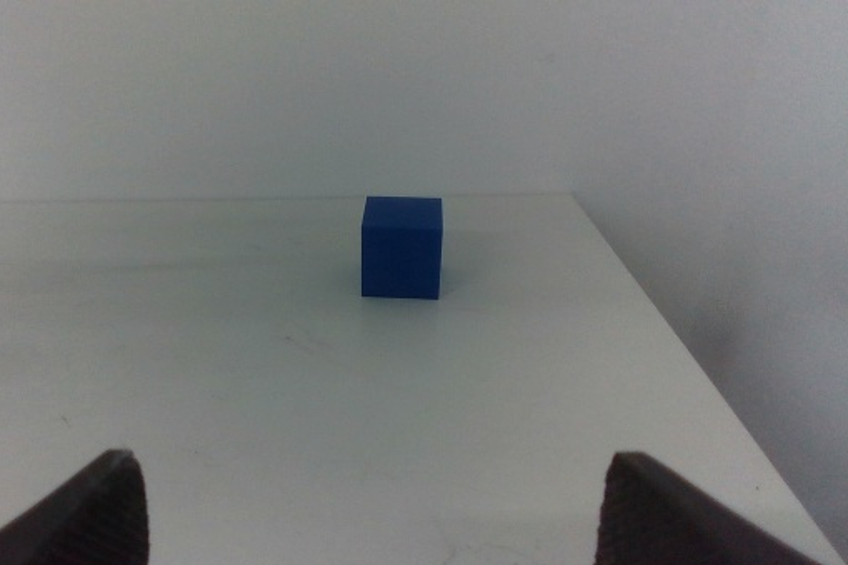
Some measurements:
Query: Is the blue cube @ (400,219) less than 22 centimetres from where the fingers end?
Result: no
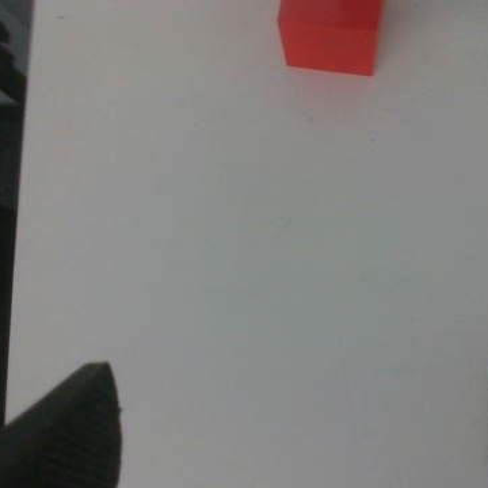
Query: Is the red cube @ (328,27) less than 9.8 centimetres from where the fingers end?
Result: no
